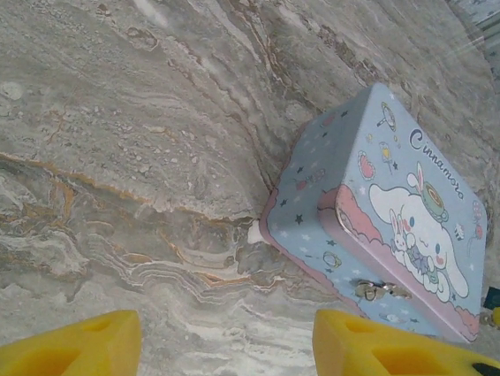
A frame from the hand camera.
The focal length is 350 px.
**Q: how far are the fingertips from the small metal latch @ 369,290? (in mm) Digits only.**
188

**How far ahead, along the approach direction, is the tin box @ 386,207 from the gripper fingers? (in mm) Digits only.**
133

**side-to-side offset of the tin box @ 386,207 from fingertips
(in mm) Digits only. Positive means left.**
-104

